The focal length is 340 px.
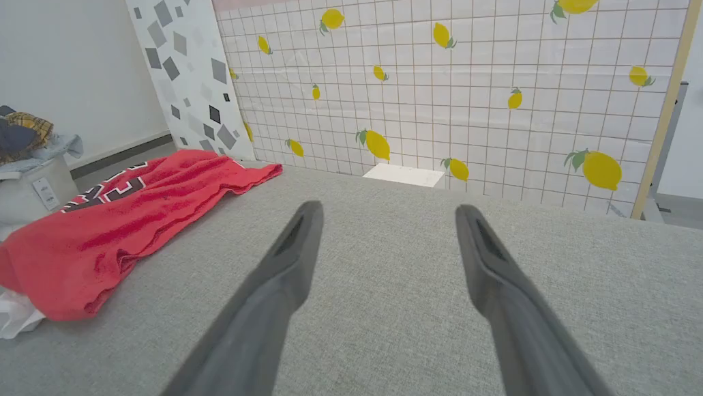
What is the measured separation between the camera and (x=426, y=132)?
2.957 ft

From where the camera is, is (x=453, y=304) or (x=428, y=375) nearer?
(x=428, y=375)

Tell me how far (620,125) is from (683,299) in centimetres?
59.1

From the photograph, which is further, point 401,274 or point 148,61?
point 148,61

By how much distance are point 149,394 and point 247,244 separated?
146 millimetres

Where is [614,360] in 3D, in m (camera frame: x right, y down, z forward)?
(0.153, 0.095, 0.185)

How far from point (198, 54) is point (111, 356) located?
4.074ft

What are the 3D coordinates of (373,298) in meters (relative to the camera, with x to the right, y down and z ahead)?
(0.017, 0.075, 0.256)

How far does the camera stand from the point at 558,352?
0.203ft

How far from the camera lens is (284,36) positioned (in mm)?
1001

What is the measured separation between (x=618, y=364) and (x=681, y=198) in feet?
3.046

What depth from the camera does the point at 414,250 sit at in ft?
0.981

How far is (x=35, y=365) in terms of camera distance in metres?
0.258

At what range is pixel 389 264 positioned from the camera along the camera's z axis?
0.286 meters

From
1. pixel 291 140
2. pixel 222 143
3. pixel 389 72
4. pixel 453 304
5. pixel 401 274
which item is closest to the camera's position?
pixel 453 304

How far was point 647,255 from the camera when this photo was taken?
25.7 centimetres

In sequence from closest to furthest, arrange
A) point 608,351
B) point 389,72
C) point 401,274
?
point 608,351 → point 401,274 → point 389,72

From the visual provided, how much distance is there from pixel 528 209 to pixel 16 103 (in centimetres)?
200.6

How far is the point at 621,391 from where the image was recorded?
6.70 inches

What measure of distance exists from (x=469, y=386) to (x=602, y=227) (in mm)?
220

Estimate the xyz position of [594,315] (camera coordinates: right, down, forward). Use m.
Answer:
(0.162, 0.078, 0.214)

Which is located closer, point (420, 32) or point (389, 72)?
point (420, 32)

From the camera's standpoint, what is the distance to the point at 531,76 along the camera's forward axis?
0.699m
